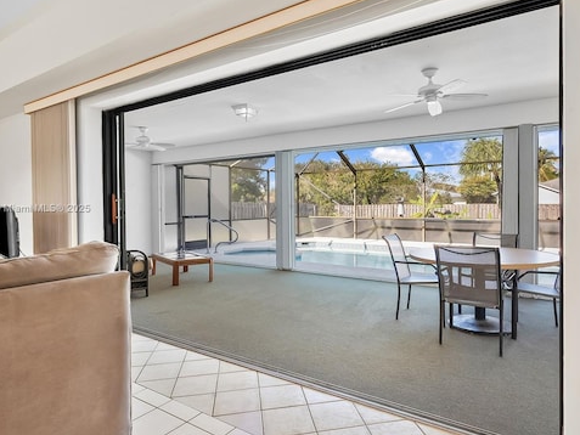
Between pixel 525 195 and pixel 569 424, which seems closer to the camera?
pixel 569 424

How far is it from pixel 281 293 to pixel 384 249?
2.88 m

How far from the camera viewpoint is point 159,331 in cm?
340

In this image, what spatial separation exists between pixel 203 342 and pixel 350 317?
1.45 metres

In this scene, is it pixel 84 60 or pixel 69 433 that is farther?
pixel 84 60

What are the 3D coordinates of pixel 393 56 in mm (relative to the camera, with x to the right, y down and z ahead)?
(877, -1361, 2916)

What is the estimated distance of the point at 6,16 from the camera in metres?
3.72

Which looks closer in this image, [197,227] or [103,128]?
[103,128]

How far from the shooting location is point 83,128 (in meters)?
3.43

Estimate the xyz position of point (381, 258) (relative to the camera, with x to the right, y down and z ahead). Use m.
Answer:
(1.63, 0.72, 6.23)

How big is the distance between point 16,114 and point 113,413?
13.4 feet

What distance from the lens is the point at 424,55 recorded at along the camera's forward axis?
9.40ft

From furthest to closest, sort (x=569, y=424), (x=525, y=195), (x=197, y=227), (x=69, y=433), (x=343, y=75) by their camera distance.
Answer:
(x=197, y=227)
(x=525, y=195)
(x=343, y=75)
(x=69, y=433)
(x=569, y=424)

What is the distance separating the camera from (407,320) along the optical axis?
347cm

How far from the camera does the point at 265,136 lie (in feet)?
21.2

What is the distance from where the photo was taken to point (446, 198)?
19.2 feet

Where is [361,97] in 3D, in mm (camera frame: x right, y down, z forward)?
(849, -1404, 4091)

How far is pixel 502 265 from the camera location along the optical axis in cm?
265

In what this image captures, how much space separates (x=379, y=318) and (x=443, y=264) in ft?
3.47

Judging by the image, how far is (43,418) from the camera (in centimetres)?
147

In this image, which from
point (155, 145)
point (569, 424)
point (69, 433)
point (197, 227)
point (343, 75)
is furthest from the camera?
point (197, 227)

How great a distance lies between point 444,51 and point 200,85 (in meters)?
1.96

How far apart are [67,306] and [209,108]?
3622 millimetres
